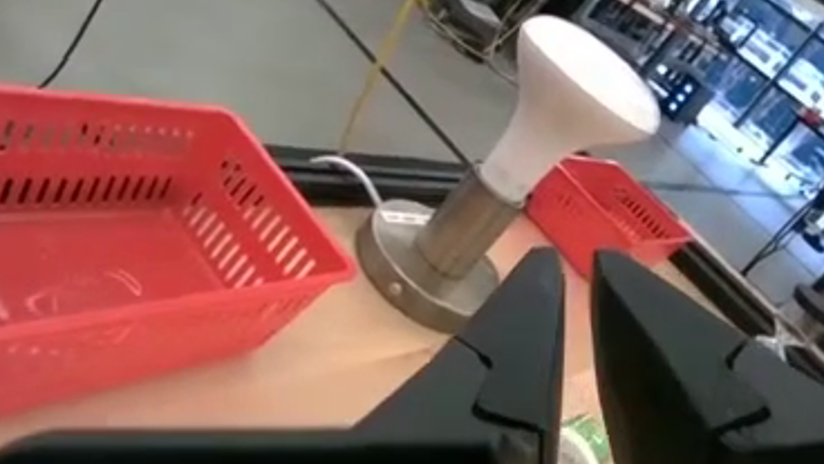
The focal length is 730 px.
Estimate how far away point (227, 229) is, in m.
0.333
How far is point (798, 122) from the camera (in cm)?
470.2
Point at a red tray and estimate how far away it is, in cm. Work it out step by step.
Location: (90, 247)
Endpoints: (56, 93), (130, 379)
Span in pixels = √((130 − 56)² + (379 − 93)²) = 295 px
Physical span ≈ 11.3 cm
Distance from the camera = focal length × physical span ÷ span in pixels = 730 × 11.3 ÷ 295 = 28.0 cm
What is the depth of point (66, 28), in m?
2.066
